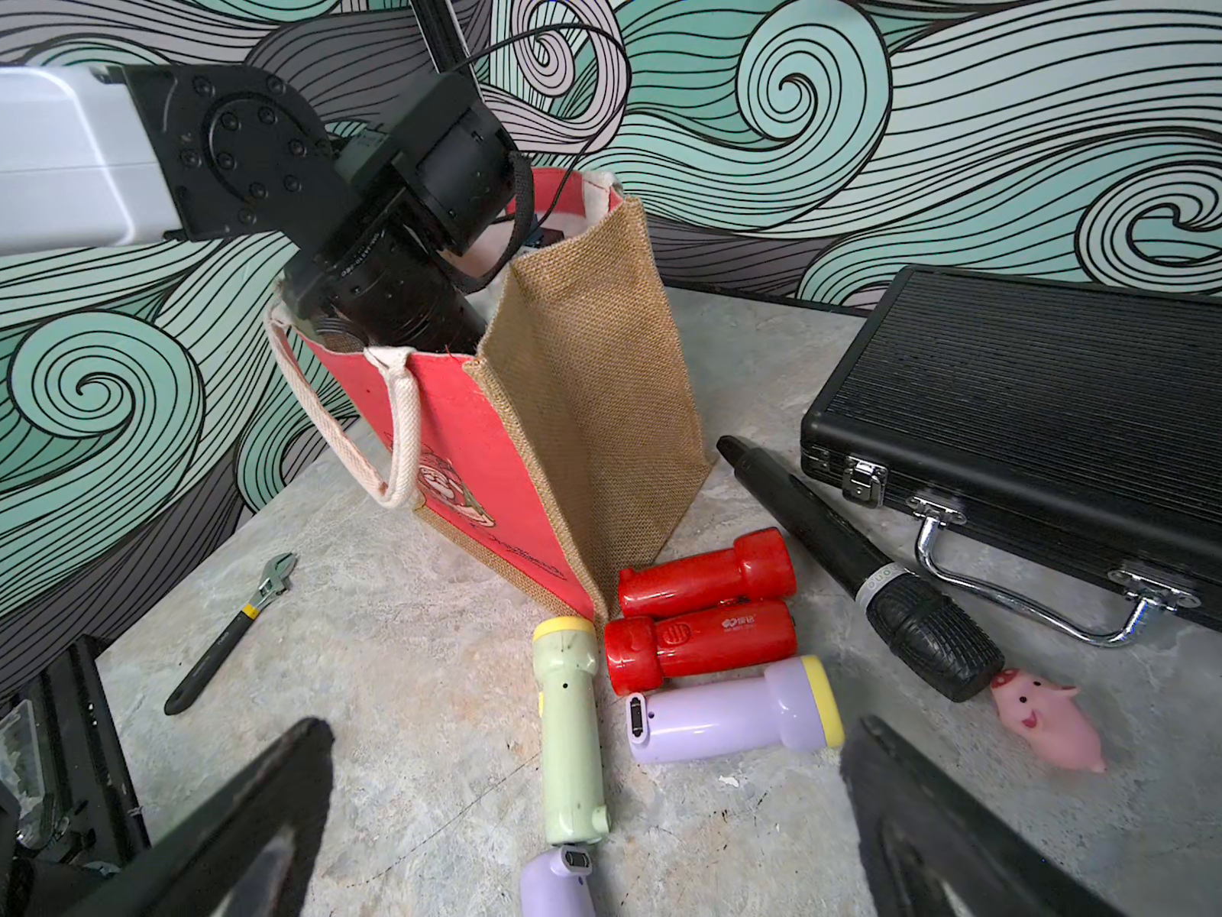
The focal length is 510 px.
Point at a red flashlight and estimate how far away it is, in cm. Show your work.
Location: (722, 638)
Opposite edges: (607, 659), (793, 627)
Size in the image = √((793 - 607)² + (659 - 627)²) = 189 px
Real size ≈ 12.1 cm
Depth = focal length × real size / size in the image = 510 × 12.1 / 189 = 32.7 cm
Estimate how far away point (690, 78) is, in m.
0.520
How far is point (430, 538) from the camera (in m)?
0.513
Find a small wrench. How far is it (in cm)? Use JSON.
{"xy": [274, 575], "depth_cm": 53.0}
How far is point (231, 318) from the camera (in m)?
0.581
